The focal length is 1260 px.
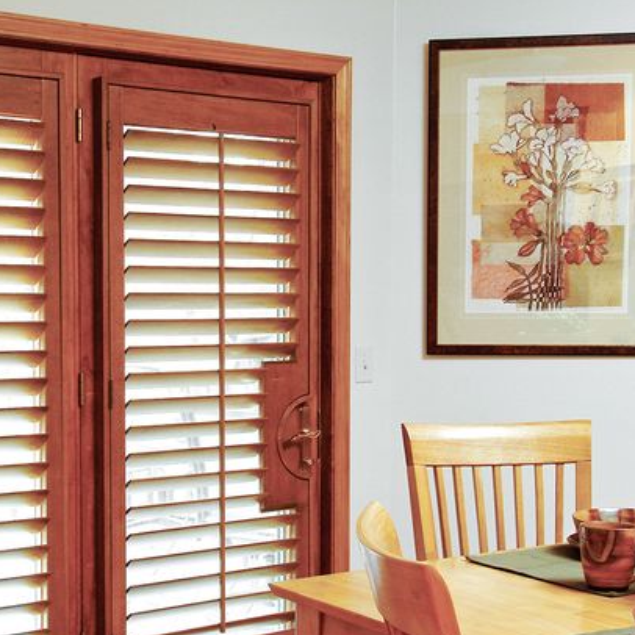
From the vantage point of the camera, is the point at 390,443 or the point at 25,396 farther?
the point at 390,443

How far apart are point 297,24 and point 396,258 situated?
774 millimetres

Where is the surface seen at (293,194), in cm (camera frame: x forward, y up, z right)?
(376, 36, -7)

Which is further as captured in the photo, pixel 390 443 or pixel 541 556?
pixel 390 443

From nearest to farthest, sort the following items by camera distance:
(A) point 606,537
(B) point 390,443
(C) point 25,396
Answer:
(A) point 606,537
(C) point 25,396
(B) point 390,443

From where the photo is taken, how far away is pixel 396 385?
3.98 m

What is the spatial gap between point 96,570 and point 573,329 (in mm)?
1621

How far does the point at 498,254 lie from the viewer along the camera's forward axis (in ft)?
12.9

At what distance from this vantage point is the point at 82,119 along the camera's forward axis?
11.2 ft

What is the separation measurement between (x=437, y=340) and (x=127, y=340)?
102 centimetres

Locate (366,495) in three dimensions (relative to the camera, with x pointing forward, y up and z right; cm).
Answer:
(391, -55, 15)

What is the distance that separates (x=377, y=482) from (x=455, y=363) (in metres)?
0.45

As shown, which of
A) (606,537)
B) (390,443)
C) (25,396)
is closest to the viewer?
(606,537)

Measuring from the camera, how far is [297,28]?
377 cm

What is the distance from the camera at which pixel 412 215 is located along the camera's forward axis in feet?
13.0

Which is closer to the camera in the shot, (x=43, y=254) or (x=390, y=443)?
(x=43, y=254)

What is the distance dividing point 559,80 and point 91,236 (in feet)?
4.96

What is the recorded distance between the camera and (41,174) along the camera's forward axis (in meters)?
3.33

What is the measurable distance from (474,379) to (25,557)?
149 centimetres

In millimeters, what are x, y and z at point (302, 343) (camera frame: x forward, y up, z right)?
(3795, -78, -45)

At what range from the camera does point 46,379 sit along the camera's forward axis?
3327 mm

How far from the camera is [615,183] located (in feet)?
12.7

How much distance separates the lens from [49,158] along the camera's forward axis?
3.35m
